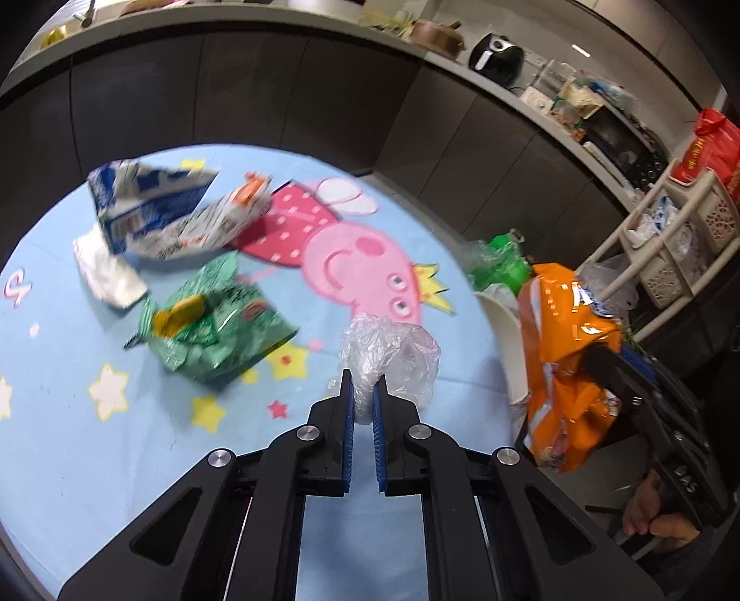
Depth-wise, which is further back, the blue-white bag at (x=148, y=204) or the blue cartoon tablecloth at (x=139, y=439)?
The blue-white bag.
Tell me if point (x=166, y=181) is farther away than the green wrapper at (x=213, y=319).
Yes.
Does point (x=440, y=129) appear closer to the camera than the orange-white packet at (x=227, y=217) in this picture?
No.
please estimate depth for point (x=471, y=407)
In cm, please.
21.4 cm.
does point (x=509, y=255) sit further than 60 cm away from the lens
Yes.
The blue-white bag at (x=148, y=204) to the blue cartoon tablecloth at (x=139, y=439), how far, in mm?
180 mm.
